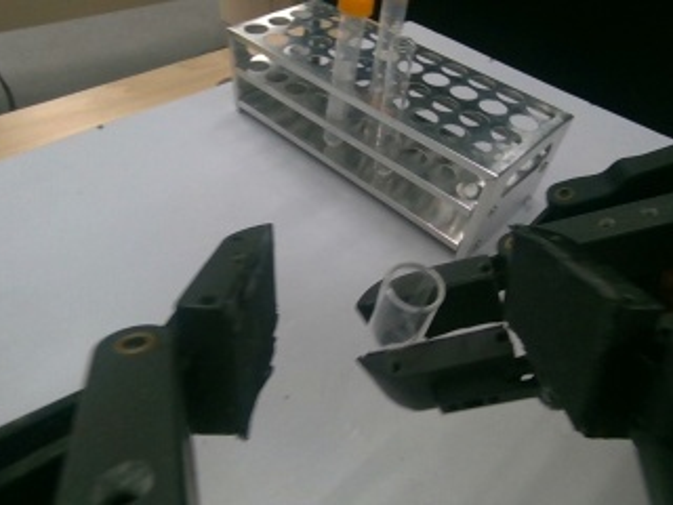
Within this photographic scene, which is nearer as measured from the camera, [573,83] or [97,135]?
[97,135]

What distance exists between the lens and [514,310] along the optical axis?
0.098 metres

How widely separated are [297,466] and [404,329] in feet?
0.395

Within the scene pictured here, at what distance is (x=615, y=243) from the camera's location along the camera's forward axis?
12.0cm

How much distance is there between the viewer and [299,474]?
0.208m

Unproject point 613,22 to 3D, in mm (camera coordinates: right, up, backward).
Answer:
(513, 427, -830)

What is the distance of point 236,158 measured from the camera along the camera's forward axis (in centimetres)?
36.1

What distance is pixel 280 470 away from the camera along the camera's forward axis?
0.209 meters

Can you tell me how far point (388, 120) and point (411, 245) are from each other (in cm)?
8.3

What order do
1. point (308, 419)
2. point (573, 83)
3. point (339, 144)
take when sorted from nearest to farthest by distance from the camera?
point (308, 419), point (339, 144), point (573, 83)

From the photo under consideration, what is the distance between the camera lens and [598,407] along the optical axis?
7.3 cm

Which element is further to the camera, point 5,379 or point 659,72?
point 659,72

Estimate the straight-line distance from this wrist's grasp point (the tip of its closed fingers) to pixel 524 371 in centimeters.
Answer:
4.4

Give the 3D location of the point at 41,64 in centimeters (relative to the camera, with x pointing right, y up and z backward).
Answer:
(-115.8, 73.9, -179.8)

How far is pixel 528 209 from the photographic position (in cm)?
34.6

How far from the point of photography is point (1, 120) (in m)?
0.409

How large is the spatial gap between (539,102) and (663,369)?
0.921 feet

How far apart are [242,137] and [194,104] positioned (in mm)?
69

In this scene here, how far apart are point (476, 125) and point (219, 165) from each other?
7.54 inches

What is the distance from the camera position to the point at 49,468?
0.203 feet

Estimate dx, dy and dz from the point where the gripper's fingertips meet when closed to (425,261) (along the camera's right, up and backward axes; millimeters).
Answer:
(47, -4, -190)

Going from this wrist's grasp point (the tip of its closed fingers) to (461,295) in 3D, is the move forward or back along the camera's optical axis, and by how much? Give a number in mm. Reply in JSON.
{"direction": "forward", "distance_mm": 21}

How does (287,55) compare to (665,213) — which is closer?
(665,213)

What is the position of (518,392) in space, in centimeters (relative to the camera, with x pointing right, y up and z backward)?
(4.6, -3.5, -11.3)

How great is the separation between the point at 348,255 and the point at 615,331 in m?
0.236

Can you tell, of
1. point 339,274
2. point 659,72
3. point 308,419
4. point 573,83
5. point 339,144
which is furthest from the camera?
point 573,83

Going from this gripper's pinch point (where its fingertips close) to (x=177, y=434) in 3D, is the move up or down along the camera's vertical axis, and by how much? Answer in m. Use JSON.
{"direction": "down", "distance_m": 0.020}
